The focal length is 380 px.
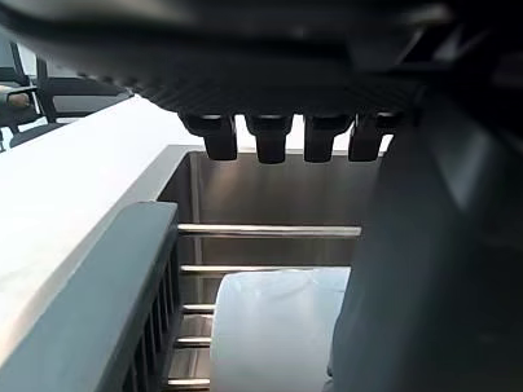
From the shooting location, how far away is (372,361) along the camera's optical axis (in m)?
0.07

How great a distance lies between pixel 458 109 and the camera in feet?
0.17

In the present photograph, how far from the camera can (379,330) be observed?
64mm

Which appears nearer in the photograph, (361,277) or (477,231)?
(477,231)

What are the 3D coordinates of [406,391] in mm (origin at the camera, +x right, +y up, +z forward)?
(24, -32, 60)

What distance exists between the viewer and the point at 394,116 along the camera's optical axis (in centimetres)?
8.2

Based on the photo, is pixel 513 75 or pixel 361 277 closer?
pixel 513 75

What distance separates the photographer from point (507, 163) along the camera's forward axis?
0.04 m

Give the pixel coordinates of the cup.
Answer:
(269, 352)

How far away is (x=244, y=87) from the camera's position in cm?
6.4

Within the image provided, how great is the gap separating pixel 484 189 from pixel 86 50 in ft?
0.18

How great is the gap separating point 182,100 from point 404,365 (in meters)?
0.06

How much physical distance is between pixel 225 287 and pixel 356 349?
0.282 ft

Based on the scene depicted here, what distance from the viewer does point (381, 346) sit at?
6.4 centimetres

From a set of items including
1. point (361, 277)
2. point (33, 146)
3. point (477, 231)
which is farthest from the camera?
point (33, 146)

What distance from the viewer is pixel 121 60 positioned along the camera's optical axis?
2.24 inches

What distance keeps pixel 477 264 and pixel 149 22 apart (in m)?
0.05

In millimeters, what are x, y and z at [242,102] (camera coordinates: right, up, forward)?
(-3, 17, 72)
